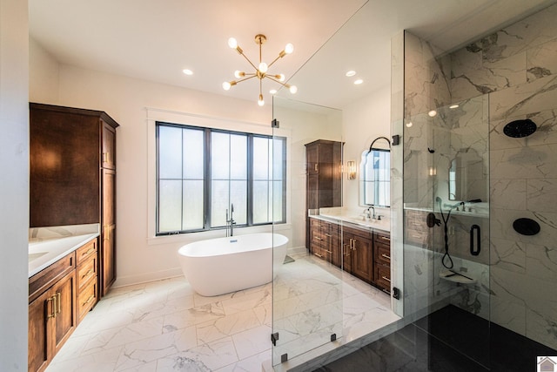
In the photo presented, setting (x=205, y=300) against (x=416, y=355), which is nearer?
(x=416, y=355)

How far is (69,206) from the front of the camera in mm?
2145

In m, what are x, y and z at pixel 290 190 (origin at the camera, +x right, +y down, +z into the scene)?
(0.14, 0.05, 2.40)

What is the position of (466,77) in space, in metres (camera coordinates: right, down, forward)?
(1.77, -1.02, 1.87)

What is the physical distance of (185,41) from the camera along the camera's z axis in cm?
215

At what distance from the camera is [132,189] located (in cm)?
285

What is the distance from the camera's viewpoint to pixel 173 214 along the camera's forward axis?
126 inches

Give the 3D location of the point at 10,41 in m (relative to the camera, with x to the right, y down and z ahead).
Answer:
(-0.83, -0.45, 0.61)

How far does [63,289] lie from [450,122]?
3.86 metres

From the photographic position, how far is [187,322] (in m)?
2.04

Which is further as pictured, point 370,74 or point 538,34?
point 370,74

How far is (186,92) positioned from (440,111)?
11.1ft

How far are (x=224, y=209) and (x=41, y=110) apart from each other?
241 cm

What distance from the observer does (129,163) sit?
283cm

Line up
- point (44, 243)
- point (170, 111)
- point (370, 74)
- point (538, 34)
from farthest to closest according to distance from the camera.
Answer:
point (170, 111)
point (370, 74)
point (44, 243)
point (538, 34)

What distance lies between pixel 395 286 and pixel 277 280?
1227mm

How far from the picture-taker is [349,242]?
2.60m

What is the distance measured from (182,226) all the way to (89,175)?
55.5 inches

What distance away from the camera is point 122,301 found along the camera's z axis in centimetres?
240

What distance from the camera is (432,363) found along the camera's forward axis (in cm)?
162

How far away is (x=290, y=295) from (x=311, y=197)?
1100 mm

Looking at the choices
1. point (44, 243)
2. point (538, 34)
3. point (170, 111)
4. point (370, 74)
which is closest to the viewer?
point (538, 34)
